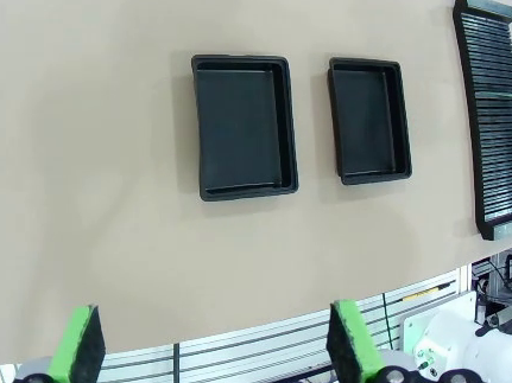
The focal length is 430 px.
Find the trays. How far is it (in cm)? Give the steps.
Position in the image: (245, 110)
Opposite edges: (239, 56), (249, 196)
Size in the image = √((249 - 239)² + (196 - 56)²) = 140 px
Physical size ≈ 19.0 cm
Depth = focal length · physical size / size in the image = 430 · 19.0 / 140 = 58.4 cm
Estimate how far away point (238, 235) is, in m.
0.588
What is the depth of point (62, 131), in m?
0.518
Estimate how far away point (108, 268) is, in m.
0.537
